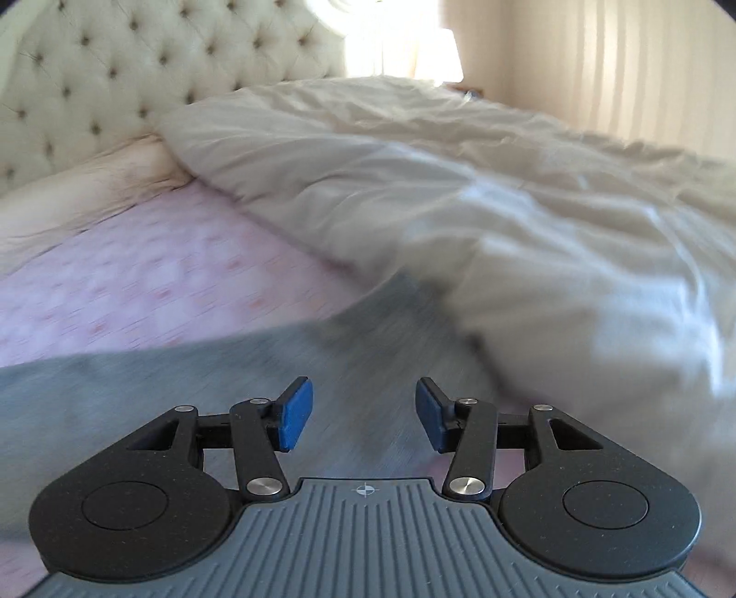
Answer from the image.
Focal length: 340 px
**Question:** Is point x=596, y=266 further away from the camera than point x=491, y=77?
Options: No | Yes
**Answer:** No

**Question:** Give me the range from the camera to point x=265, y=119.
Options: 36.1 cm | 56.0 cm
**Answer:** 56.0 cm

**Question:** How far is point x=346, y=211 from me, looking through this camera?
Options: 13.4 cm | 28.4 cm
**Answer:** 28.4 cm

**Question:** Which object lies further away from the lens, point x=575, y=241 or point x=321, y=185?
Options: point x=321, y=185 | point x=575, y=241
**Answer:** point x=321, y=185

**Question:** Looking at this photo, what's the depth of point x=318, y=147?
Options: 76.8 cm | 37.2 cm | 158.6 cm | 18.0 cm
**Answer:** 37.2 cm

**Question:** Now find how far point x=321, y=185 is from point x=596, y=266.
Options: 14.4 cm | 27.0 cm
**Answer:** 27.0 cm

